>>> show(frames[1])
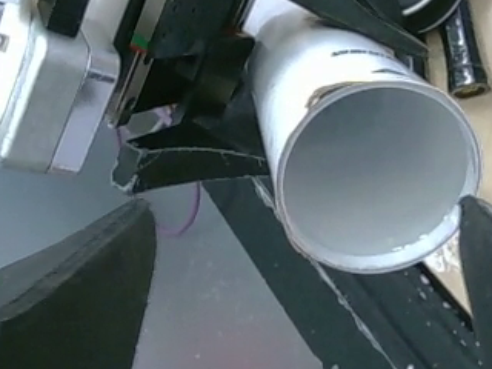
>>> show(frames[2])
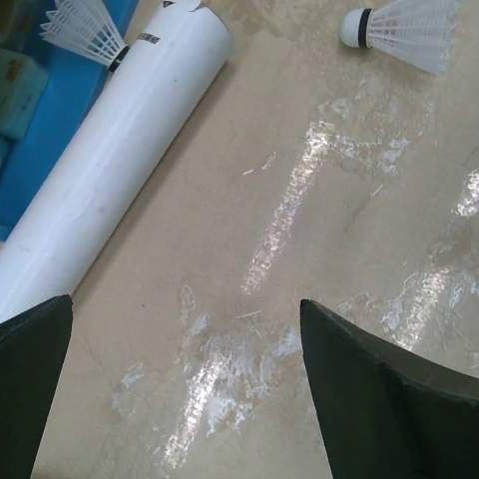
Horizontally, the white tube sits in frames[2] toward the left.
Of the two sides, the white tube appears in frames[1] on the right.
